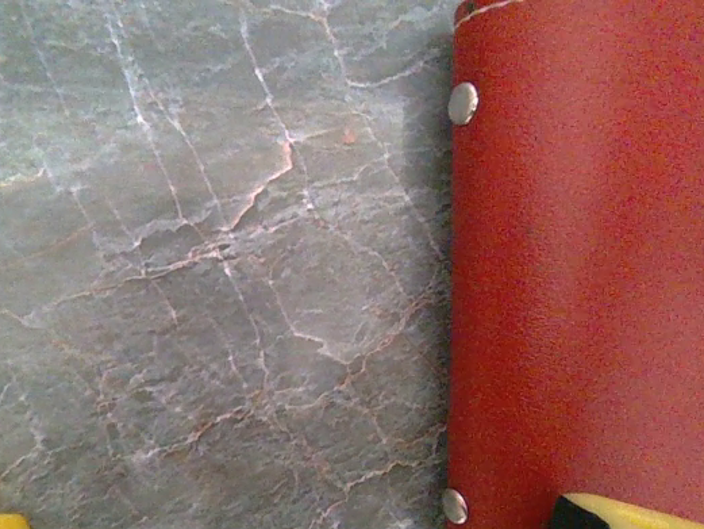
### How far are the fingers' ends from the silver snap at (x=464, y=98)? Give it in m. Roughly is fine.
I'd put it at 0.08 m.

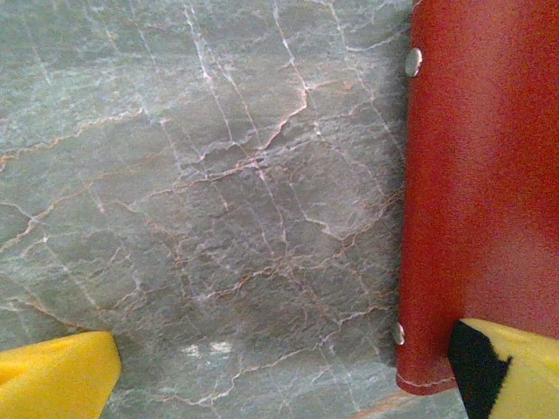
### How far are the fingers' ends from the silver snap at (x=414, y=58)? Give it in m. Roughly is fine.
I'd put it at 0.08 m.

